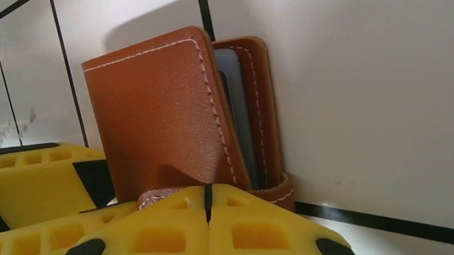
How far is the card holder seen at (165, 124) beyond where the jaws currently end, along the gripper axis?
2 centimeters

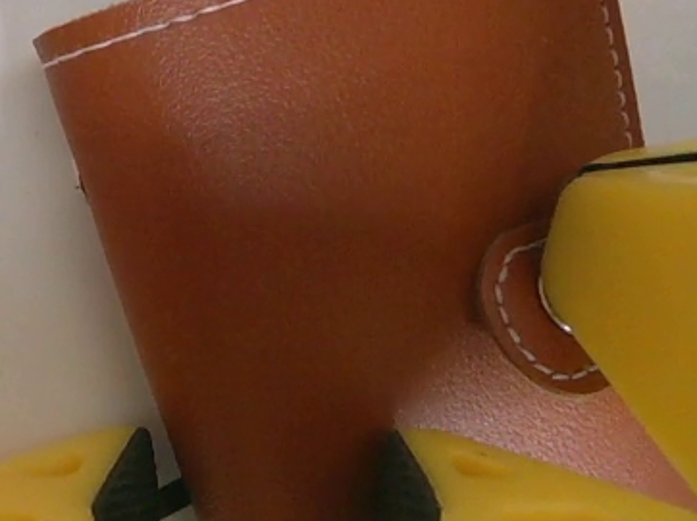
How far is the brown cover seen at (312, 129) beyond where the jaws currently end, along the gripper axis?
1 centimeter

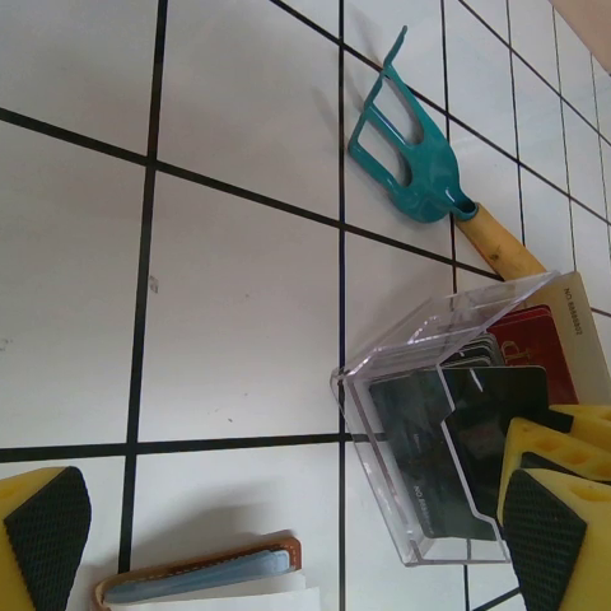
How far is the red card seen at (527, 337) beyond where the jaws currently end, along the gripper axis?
14 centimeters

